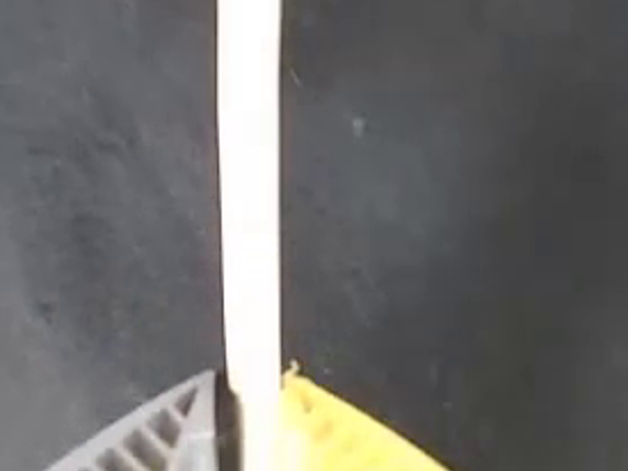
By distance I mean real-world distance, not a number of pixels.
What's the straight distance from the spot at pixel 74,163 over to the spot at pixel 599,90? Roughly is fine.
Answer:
Approximately 3 inches
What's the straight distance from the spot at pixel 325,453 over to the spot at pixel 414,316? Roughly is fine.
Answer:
Approximately 3 inches
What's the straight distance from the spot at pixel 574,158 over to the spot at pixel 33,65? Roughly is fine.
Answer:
Approximately 4 inches
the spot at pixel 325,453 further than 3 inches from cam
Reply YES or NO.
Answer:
YES
